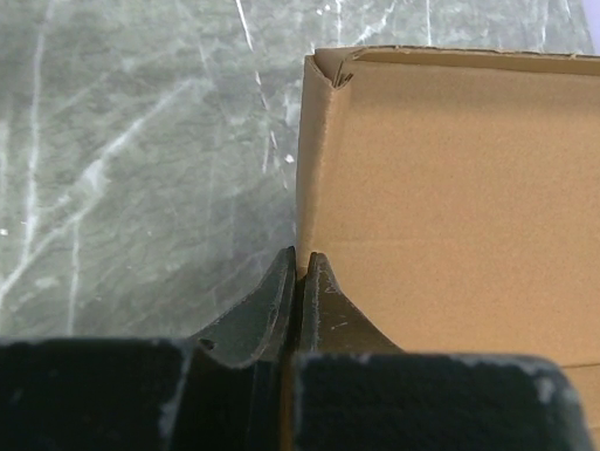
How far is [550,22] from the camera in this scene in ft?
1.855

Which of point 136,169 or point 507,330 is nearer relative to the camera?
point 507,330

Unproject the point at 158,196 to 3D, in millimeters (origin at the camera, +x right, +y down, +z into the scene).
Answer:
(-77, -16, 254)

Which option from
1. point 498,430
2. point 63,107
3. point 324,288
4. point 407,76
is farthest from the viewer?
point 63,107

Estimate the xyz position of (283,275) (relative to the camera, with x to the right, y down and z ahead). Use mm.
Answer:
(-4, 13, 118)

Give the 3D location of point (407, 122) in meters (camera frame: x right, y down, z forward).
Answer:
(0.037, -0.035, 0.153)

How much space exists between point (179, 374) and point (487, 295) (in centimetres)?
18.3

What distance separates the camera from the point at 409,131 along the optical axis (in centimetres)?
15.5

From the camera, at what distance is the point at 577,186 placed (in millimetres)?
185

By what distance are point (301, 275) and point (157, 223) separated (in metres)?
0.153

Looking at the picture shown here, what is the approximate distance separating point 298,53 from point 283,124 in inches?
2.27

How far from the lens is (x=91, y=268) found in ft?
0.761

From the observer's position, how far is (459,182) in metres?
0.168

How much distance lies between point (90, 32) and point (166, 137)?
0.217ft

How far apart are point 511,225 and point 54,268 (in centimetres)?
20.8

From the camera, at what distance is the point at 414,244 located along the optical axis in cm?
17.5

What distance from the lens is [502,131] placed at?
16.5 centimetres

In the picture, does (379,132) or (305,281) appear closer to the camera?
(305,281)

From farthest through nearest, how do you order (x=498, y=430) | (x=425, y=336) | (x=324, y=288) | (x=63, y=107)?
(x=63, y=107)
(x=425, y=336)
(x=324, y=288)
(x=498, y=430)

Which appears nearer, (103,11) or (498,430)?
(498,430)

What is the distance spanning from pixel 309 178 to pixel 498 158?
82 mm

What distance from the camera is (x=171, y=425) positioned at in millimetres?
35

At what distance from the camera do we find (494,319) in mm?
201
